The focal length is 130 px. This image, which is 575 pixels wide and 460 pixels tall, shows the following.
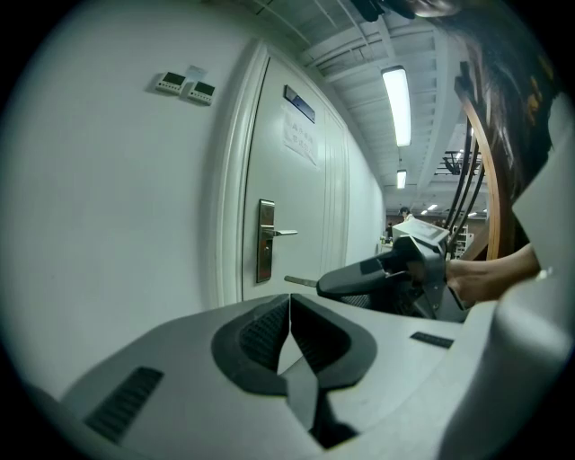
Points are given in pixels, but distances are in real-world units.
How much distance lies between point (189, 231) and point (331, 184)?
895 millimetres

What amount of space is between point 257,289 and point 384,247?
3.01 meters

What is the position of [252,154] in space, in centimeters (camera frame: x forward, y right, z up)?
(46.5, -13.3, 28.4)

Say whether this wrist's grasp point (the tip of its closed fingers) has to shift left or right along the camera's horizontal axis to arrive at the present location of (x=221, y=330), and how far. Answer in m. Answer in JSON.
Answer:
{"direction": "left", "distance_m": 0.042}

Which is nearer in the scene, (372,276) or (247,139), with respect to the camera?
(372,276)

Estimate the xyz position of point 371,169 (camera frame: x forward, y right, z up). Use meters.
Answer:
(2.141, 1.523, 1.099)

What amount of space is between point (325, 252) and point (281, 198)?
52.8 centimetres

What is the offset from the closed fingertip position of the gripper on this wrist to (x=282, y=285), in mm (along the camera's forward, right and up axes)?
(510, -35, -215)

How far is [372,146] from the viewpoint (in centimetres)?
197.3

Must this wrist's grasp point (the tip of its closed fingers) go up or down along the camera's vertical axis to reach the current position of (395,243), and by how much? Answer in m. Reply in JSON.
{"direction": "up", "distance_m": 0.036}

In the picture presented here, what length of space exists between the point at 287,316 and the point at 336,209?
3.280 feet

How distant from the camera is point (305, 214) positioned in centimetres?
71.7

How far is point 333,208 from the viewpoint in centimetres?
96.7

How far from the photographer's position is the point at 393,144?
5.726 feet

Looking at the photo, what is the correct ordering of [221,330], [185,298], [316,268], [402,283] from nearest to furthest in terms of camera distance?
1. [221,330]
2. [402,283]
3. [185,298]
4. [316,268]

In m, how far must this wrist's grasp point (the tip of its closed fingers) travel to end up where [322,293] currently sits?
0.05

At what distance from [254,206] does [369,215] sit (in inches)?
82.49

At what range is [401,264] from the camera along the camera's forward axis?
0.13 m

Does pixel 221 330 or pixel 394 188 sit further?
pixel 394 188

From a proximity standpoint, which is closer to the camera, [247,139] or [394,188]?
[247,139]

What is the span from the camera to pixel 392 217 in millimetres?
3645

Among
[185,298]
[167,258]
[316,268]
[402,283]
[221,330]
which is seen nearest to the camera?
[221,330]

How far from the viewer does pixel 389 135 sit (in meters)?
1.56

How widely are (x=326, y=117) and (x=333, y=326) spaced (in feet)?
4.11

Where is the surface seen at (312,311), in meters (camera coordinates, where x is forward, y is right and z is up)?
(0.079, 0.015, -0.053)

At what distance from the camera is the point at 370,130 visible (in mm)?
1591

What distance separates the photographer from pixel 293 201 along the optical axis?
0.64 metres
